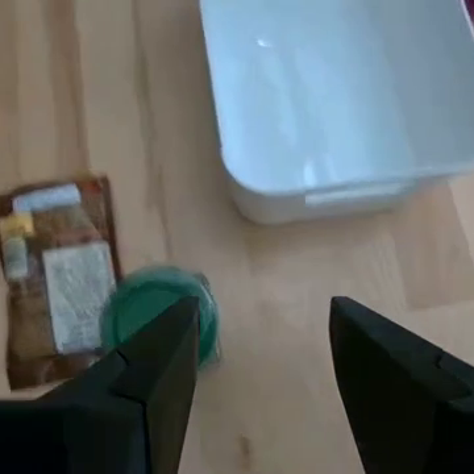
Sweeping the dark brown packet seen at column 67, row 225 closer to the green lid seen at column 156, row 287: fingers go on which side of the dark brown packet seen at column 67, row 225, left or right, in the camera view?
Answer:
Left
With sorted(objs, key=lambda o: -o.x), would the dark brown packet seen at column 67, row 225 appear after or before a detection at the image's centre column?
Answer:
After
Is the green lid seen at column 156, row 287 closer to the image's right edge than to its left edge?
Answer:
No
